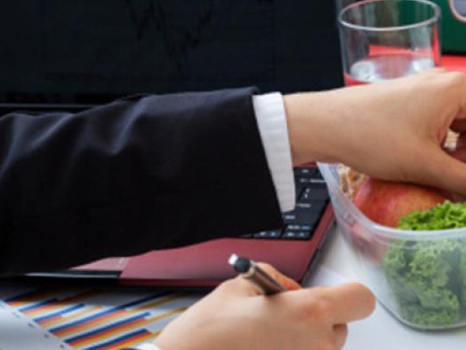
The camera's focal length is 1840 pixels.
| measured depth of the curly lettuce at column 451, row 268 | 1.339 meters |
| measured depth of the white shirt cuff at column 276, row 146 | 1.395 meters |
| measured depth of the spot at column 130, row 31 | 1.683 meters |
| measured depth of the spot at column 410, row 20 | 1.601 meters |
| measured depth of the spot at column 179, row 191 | 1.394 meters |
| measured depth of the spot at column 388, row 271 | 1.356 meters |
